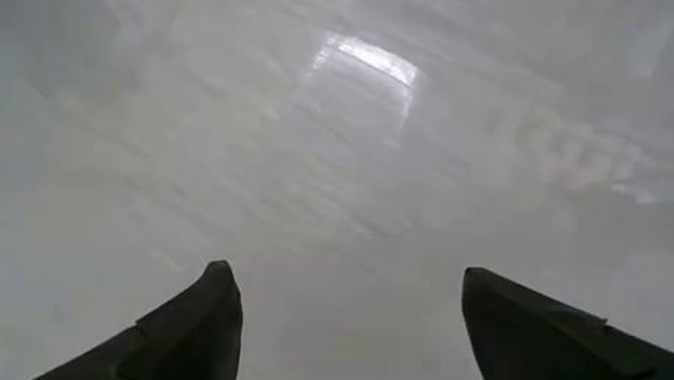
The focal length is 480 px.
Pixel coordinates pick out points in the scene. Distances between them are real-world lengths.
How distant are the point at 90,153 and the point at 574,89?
22.5cm

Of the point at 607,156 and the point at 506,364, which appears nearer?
the point at 506,364

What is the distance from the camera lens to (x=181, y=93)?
0.22 meters

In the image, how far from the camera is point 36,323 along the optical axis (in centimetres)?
22.5

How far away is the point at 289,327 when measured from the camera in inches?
8.41

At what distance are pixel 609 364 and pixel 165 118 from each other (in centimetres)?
20.7

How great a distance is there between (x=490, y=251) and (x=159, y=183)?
155mm

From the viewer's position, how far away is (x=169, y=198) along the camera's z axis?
22.1 centimetres

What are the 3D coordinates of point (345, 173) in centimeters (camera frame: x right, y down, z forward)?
(0.3, -0.8, 21.4)

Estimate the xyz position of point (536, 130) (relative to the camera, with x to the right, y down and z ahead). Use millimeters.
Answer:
(86, -26, 207)

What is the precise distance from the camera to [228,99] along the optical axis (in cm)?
22.0

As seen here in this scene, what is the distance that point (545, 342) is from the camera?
7.6 centimetres

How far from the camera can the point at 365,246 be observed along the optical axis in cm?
21.2

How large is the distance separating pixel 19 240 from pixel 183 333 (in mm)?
210

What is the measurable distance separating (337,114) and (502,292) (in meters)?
0.14

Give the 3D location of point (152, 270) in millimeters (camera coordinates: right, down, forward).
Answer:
(-89, 38, 221)

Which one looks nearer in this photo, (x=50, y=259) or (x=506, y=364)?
(x=506, y=364)

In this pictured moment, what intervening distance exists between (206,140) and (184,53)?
4.3cm

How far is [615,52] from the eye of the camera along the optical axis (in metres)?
0.20

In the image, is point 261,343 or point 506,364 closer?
point 506,364

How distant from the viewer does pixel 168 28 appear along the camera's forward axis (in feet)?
0.74
